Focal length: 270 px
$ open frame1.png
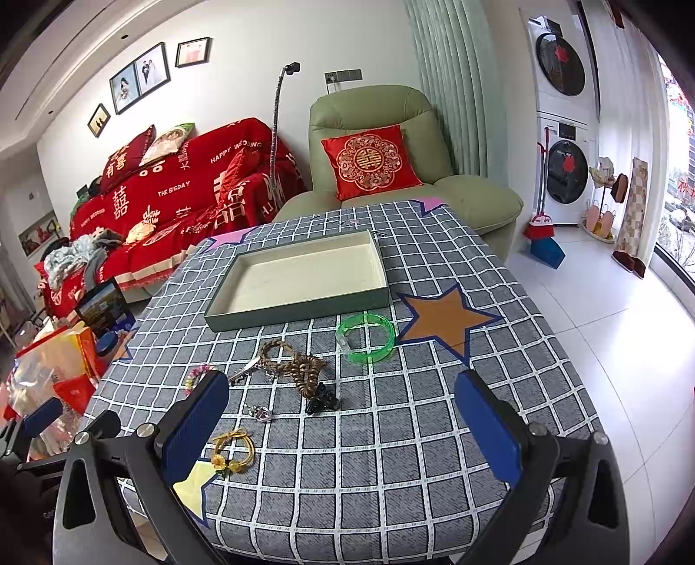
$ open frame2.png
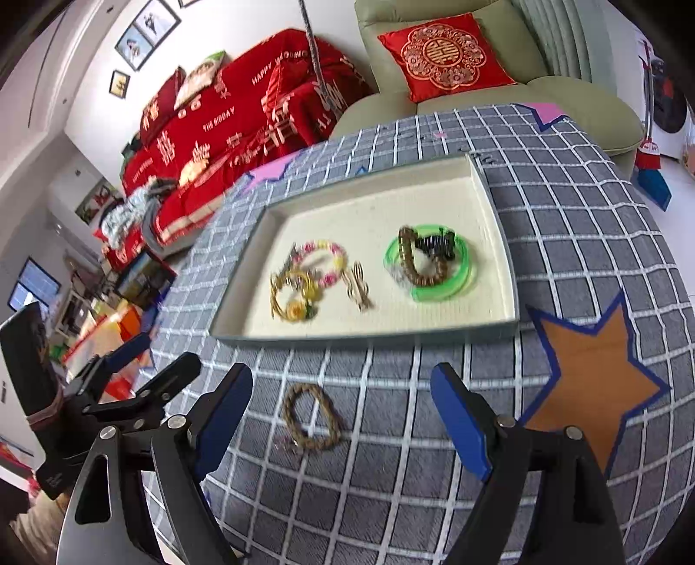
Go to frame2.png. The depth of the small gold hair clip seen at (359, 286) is 249 mm.
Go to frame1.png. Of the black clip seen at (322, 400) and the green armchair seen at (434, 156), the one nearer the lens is the black clip.
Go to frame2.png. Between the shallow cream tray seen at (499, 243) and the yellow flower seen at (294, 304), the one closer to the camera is the shallow cream tray.
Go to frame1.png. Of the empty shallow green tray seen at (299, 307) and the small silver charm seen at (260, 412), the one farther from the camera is the empty shallow green tray.
